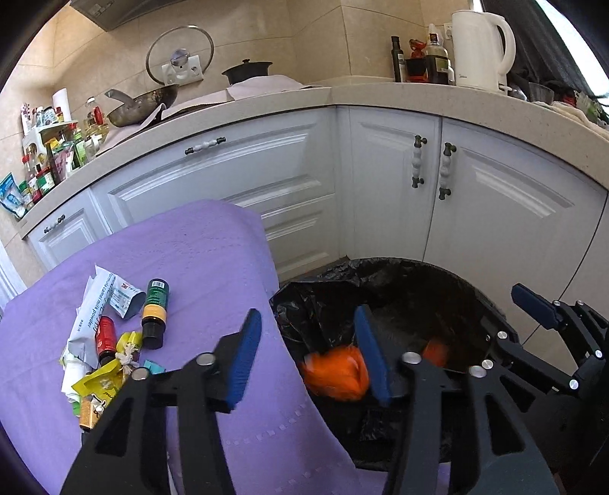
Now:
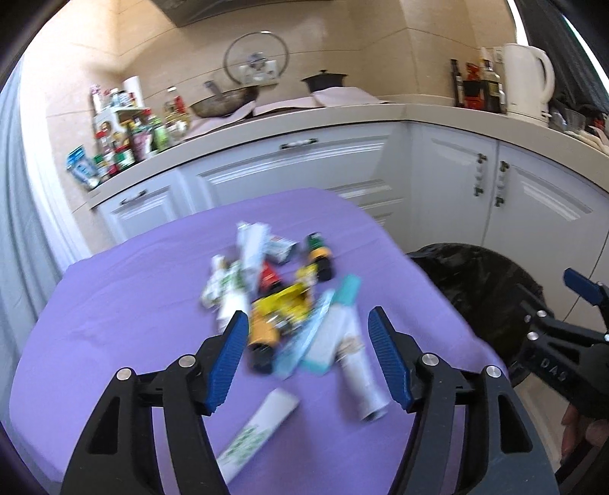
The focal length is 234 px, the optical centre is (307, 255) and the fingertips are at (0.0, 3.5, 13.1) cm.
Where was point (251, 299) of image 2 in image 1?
[85, 371]
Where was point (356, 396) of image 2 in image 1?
out of view
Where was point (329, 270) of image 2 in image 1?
[159, 336]
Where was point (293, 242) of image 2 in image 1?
[136, 292]
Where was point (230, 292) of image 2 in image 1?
[69, 362]
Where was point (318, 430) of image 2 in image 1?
out of view
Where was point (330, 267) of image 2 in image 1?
[163, 329]
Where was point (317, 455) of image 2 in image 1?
out of view
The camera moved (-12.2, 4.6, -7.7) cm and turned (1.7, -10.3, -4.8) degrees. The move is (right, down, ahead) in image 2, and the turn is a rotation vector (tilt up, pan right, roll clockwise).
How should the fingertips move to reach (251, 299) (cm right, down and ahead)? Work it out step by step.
Same point in image 1: (85, 371)
Lens distortion: too large to triangulate
Depth by eye ≈ 23.1 cm
Right of the camera ≈ -5.8 cm
Down from the camera ≈ 4.5 cm
From the fingertips = (right, down, depth) − fingertips = (-5.8, 4.5, 23.1) − (0.0, 3.5, 13.1) = (-5.8, 1.0, 10.0) cm
Would the fingertips close on that exact spot? no
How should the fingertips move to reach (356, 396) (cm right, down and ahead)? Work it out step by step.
Same point in image 1: out of view, so can't triangulate
Depth by eye ≈ 13.8 cm
Right of the camera ≈ 3.4 cm
Down from the camera ≈ 9.7 cm
From the fingertips = (right, down, depth) − fingertips = (3.4, 9.7, 13.8) − (0.0, 3.5, 13.1) = (3.4, 6.2, 0.7) cm
Would the fingertips close on that exact spot? no
